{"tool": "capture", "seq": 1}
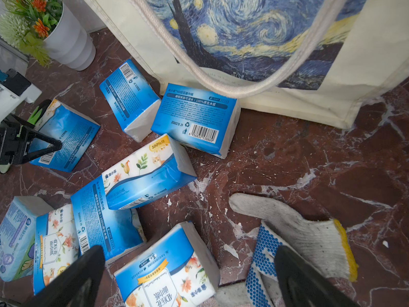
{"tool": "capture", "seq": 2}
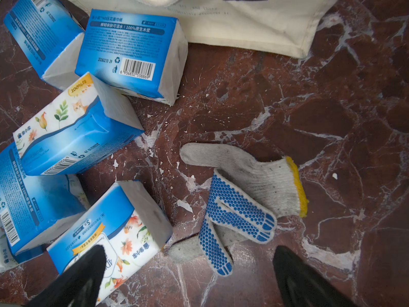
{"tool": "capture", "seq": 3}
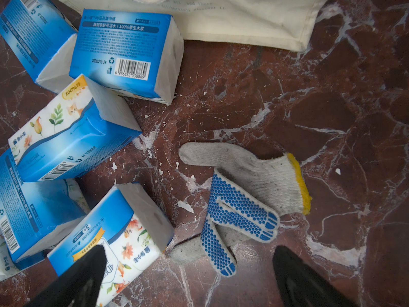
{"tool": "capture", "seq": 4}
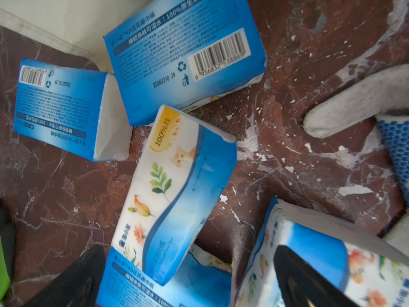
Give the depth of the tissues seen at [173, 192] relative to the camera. about 13.6 centimetres
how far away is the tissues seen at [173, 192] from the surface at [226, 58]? about 10.7 centimetres
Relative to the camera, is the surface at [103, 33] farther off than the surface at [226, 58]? yes
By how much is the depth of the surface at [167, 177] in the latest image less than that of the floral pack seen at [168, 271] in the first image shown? 9.4 centimetres
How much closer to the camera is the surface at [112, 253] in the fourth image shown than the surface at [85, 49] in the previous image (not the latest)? 3.6 centimetres
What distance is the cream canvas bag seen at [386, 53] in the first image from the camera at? about 18.1 centimetres
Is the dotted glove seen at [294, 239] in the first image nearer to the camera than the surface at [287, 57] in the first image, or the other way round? the surface at [287, 57] in the first image
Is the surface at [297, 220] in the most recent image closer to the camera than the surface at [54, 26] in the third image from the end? yes
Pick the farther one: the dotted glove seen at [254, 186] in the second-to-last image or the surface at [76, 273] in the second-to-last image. the dotted glove seen at [254, 186] in the second-to-last image
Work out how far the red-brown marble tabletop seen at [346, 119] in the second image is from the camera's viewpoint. about 24.4 centimetres
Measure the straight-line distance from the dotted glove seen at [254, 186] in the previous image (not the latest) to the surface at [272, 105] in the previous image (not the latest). about 10.7 centimetres
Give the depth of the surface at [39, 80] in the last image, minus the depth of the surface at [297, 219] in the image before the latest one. -5.6 centimetres
